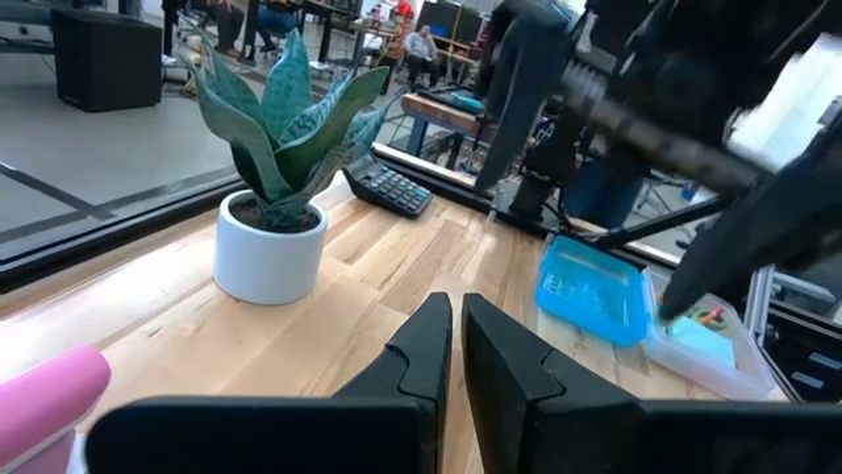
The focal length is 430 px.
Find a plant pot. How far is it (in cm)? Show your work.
Position in the image: (265, 261)
Opposite edges: (217, 240), (319, 260)
Apparent size = sqrt((319 - 217)^2 + (260 - 240)^2) = 104 px
True size ≈ 9.2 cm
Depth = focal length * true size / apparent size = 430 * 9.2 / 104 = 38.0 cm
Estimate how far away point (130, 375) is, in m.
0.29
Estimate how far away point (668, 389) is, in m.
0.46
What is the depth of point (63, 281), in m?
0.34
